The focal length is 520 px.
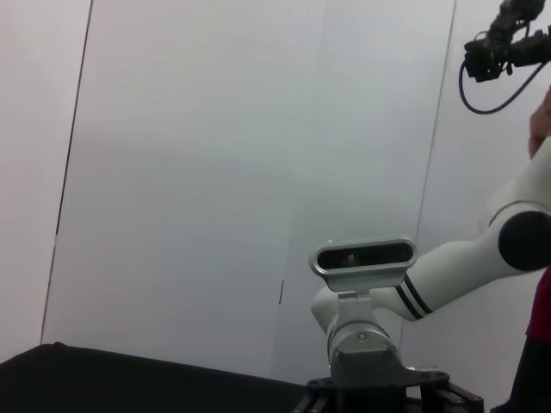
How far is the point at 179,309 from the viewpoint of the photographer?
0.890 meters

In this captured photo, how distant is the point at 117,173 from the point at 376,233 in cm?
45.7

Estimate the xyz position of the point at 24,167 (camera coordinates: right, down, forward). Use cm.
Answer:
(-35.5, -6.0, 76.6)

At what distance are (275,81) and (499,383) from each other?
673 mm

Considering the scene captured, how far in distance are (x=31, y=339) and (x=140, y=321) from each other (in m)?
0.168

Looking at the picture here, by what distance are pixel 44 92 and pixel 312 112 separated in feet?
1.416

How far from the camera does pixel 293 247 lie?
0.910 metres

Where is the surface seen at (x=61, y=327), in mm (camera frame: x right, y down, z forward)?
(-343, 196, 872)

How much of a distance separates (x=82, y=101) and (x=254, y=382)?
0.546 meters

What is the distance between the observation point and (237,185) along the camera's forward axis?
90.4 centimetres

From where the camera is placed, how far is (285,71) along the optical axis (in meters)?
0.914

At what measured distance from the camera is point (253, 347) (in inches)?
35.36

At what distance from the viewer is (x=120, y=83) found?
889 millimetres

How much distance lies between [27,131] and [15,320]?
28.1cm

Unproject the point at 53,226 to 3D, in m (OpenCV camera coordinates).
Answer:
(-0.354, 0.029, 0.868)

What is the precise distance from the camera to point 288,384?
873 millimetres

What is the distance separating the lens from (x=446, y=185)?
93.6cm

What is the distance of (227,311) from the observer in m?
0.897
